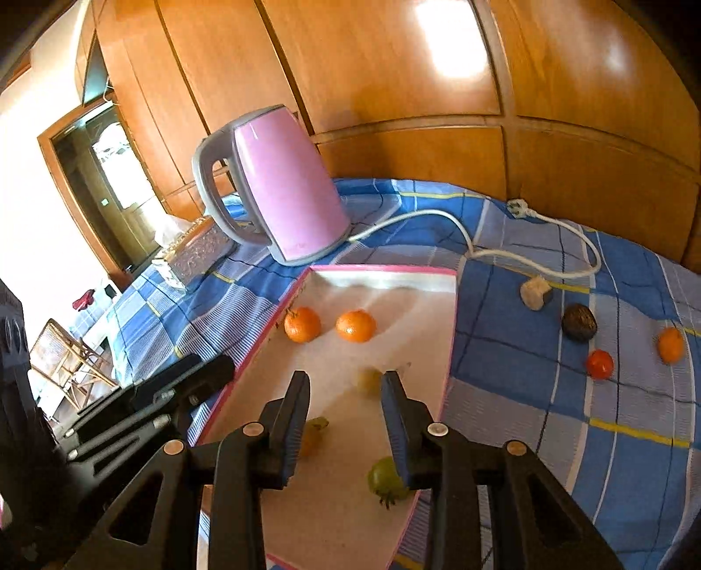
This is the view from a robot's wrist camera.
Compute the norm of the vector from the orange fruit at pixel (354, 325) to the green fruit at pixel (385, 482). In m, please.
about 0.148 meters

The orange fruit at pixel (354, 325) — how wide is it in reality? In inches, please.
about 1.5 inches

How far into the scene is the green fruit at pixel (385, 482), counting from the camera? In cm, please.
about 14.4 centimeters

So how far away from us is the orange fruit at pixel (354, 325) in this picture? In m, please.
about 0.258 meters

